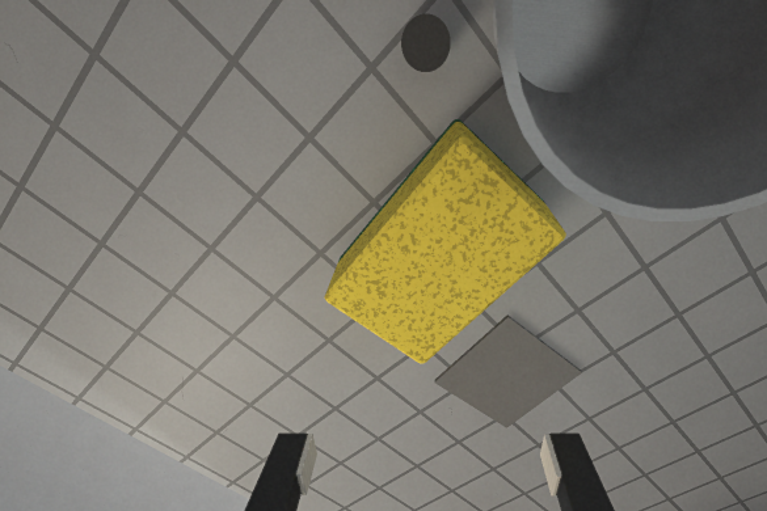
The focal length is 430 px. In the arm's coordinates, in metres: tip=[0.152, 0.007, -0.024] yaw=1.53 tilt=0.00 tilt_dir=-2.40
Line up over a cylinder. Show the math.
Cylinder: pixel (425, 42)
Spot straight below the gripper: (427, 321)
Gap right in the image ≈ 0.000 m
Gap up in the image ≈ 0.105 m
Image right, in the arm's axes = (cos(yaw), sin(yaw)) = (cos(1.53), sin(1.53)) = (0.041, 0.999)
Image up, in the arm's axes = (-sin(yaw), cos(yaw)) = (-0.999, 0.041)
Move = gap right × image right + gap up × image up = 0.000 × (0.041, 0.999) + 0.105 × (-0.999, 0.041) = (-0.105, 0.004) m
Target = tip + move = (0.152, 0.007) + (-0.105, 0.004) = (0.047, 0.011) m
Length of the move = √((-0.105)² + 0.004²) = 0.105 m
Lined up before moving (within 0.02 m)? 0.105 ≥ 0.02, so no
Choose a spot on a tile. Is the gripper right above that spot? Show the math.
Tile: pixel (508, 372)
Spot straight below the gripper: (427, 321)
Gap right in the image ≈ 0.049 m
Gap up in the image ≈ -0.064 m
Image right, in the arm's axes = (cos(yaw), sin(yaw)) = (cos(1.53), sin(1.53)) = (0.041, 0.999)
Image up, in the arm's axes = (-sin(yaw), cos(yaw)) = (-0.999, 0.041)
Move = gap right × image right + gap up × image up = 0.049 × (0.041, 0.999) + (-0.064) × (-0.999, 0.041) = (0.066, 0.046) m
Target = tip + move = (0.152, 0.007) + (0.066, 0.046) = (0.218, 0.053) m
Length of the move = √(0.066² + 0.046²) = 0.080 m
Lined up (within 0.02 m)? 0.080 ≥ 0.02, so no
